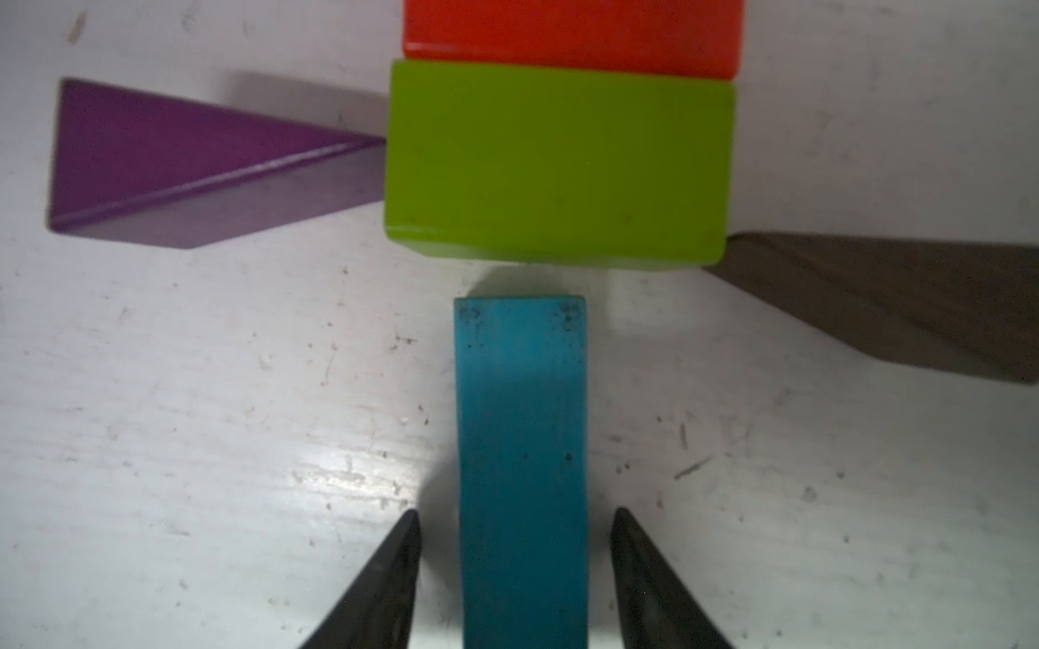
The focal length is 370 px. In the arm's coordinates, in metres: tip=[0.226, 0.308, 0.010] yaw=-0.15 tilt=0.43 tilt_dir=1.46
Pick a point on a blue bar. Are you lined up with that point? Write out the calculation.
Blue bar: pixel (523, 448)
Where the gripper would land: (519, 528)
Offset right in the picture ≈ 0.001 m
Offset up in the picture ≈ 0.024 m
Picture right, in the arm's axes = (cos(yaw), sin(yaw)) = (cos(-0.15), sin(-0.15)) = (0.989, -0.149)
Picture up, in the arm's axes = (-sin(yaw), cos(yaw)) = (0.149, 0.989)
Move = offset right · picture right + offset up · picture up = 0.001 · (0.989, -0.149) + 0.024 · (0.149, 0.989) = (0.005, 0.024) m
New position = tip + move = (0.226, 0.308) + (0.005, 0.024) = (0.231, 0.332) m
Length of the move = √(0.005² + 0.024²) = 0.025 m
Lined up (within 0.02 m)? 0.025 ≥ 0.02, so no
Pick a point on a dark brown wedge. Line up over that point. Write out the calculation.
Dark brown wedge: pixel (899, 304)
Where the gripper would land: (519, 528)
Offset right in the picture ≈ 0.071 m
Offset up in the picture ≈ 0.055 m
Picture right, in the arm's axes = (cos(yaw), sin(yaw)) = (cos(-0.15), sin(-0.15)) = (0.989, -0.149)
Picture up, in the arm's axes = (-sin(yaw), cos(yaw)) = (0.149, 0.989)
Move = offset right · picture right + offset up · picture up = 0.071 · (0.989, -0.149) + 0.055 · (0.149, 0.989) = (0.078, 0.044) m
New position = tip + move = (0.226, 0.308) + (0.078, 0.044) = (0.304, 0.352) m
Length of the move = √(0.078² + 0.044²) = 0.090 m
Lined up already (within 0.02 m)? 0.090 ≥ 0.02, so no
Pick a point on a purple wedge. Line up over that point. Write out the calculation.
Purple wedge: pixel (185, 163)
Where the gripper would land: (519, 528)
Offset right in the picture ≈ -0.059 m
Offset up in the picture ≈ 0.077 m
Picture right, in the arm's axes = (cos(yaw), sin(yaw)) = (cos(-0.15), sin(-0.15)) = (0.989, -0.149)
Picture up, in the arm's axes = (-sin(yaw), cos(yaw)) = (0.149, 0.989)
Move = offset right · picture right + offset up · picture up = -0.059 · (0.989, -0.149) + 0.077 · (0.149, 0.989) = (-0.047, 0.085) m
New position = tip + move = (0.226, 0.308) + (-0.047, 0.085) = (0.179, 0.393) m
Length of the move = √((-0.047)² + 0.085²) = 0.097 m
Lined up already (within 0.02 m)? 0.097 ≥ 0.02, so no
